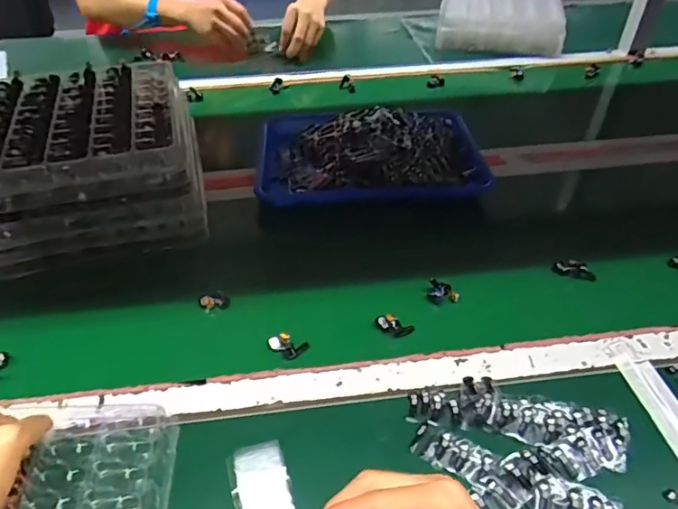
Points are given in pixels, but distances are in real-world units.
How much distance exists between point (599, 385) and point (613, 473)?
0.098 metres

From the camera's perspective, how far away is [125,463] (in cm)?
43.4

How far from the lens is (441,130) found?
0.792 m

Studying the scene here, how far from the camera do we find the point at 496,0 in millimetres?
1197

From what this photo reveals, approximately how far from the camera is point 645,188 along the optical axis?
1126 mm

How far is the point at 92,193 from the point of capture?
24.98 inches

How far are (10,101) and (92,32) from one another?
0.781 meters

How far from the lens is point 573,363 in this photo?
534 mm

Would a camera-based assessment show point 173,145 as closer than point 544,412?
No

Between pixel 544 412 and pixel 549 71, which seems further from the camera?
pixel 549 71

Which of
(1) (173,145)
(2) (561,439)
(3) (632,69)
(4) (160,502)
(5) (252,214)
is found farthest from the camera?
(3) (632,69)

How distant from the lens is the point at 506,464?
44.1 cm

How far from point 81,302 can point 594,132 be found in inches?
45.59

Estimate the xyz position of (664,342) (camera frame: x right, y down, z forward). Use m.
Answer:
(0.339, 0.092, 0.557)

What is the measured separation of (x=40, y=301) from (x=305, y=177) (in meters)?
0.432

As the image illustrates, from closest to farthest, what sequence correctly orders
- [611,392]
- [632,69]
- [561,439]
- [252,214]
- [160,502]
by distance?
[160,502] → [561,439] → [611,392] → [252,214] → [632,69]

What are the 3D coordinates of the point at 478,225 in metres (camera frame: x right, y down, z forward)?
(0.223, -0.047, 0.843)

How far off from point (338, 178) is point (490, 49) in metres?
0.616

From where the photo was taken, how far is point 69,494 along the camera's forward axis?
414 millimetres

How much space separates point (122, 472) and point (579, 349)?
453 mm

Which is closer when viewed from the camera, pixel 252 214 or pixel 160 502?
pixel 160 502

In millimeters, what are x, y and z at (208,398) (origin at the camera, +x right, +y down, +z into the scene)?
(-127, 140, 500)

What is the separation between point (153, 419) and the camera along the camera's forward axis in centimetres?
46.6
